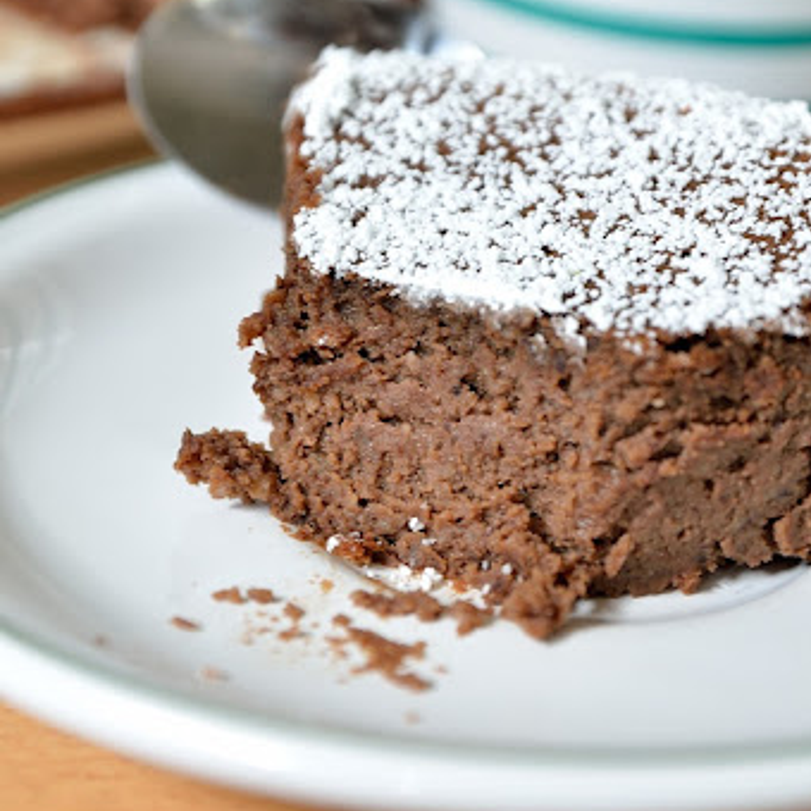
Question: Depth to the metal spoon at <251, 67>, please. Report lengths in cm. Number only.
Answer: 39.7

